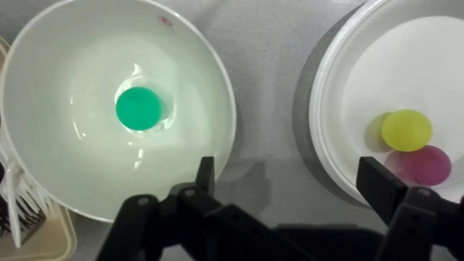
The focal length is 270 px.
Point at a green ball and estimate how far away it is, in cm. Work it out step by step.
Pixel: (139, 107)
Edges: (116, 108), (161, 108)
Size in pixels = 161 - 116 = 45 px
Real size ~ 4.2 cm
Depth = focal length * real size / size in pixels = 270 * 4.2 / 45 = 25.2 cm
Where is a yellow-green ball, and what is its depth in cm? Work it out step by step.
Pixel: (406, 125)
Edges: (406, 109), (406, 151)
Size in pixels = 151 - 109 = 42 px
Real size ~ 4.0 cm
Depth = focal length * real size / size in pixels = 270 * 4.0 / 42 = 25.7 cm
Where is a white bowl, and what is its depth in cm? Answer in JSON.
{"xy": [99, 47], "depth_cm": 23.7}
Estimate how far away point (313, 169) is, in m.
0.290
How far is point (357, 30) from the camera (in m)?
0.231
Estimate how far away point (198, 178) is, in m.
0.130
